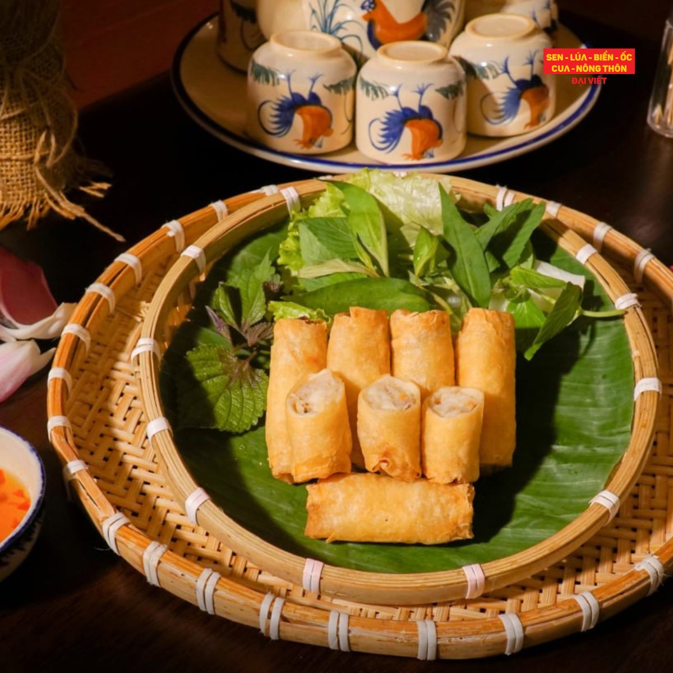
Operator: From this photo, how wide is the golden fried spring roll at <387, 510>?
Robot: ~1.2 inches.
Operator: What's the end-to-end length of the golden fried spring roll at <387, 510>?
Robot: ~3.1 inches.
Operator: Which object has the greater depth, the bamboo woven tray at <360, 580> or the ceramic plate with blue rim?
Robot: The ceramic plate with blue rim.
